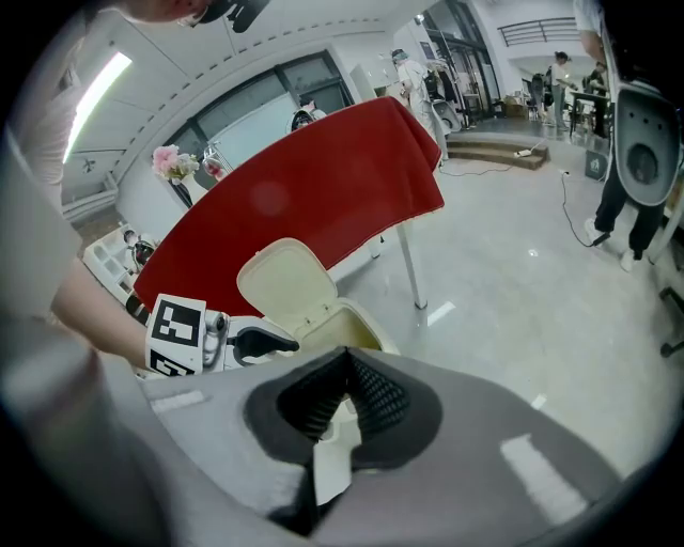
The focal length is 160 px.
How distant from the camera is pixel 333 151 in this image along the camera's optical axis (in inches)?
10.35

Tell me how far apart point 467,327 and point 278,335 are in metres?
0.718

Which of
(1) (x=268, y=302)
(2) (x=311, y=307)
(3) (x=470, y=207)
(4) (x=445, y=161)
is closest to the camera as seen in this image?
(1) (x=268, y=302)

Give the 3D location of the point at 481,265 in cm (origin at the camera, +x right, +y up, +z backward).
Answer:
(71.8, 2.7, -71.3)

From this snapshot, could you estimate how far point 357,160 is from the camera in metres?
0.282

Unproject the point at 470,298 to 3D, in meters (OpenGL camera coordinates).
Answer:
(0.580, -0.131, -0.640)

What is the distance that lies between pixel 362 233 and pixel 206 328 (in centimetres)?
34.4

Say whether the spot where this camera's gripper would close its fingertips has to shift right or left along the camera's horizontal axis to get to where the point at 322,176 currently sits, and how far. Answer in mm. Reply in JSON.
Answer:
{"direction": "left", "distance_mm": 38}

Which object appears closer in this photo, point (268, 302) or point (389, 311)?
point (268, 302)

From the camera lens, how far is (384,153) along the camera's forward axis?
0.282 metres

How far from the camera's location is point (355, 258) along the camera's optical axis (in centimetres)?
120.5

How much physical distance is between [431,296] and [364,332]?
515 millimetres

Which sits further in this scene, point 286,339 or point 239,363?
point 286,339

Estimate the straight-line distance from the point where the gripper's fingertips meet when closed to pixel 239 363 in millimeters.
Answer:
159

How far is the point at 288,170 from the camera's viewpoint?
0.259m

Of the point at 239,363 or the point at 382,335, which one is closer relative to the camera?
the point at 239,363

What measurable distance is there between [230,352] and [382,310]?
0.736 meters

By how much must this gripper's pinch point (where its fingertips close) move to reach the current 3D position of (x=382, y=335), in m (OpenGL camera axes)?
(0.084, -0.088, -0.223)

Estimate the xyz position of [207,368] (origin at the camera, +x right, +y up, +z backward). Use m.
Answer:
(-0.169, -0.119, -0.144)

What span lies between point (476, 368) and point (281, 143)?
87.5cm

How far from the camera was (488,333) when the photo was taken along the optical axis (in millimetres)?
507

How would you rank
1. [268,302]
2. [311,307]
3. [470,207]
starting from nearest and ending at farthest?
[268,302] < [311,307] < [470,207]

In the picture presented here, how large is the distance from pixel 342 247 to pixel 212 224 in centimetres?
28.2

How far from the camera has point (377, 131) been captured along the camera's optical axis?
10.18 inches

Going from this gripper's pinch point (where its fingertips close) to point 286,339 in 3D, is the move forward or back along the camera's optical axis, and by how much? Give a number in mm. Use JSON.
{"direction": "forward", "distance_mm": 129}

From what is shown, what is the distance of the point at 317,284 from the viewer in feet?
1.324

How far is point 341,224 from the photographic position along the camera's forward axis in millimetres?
347
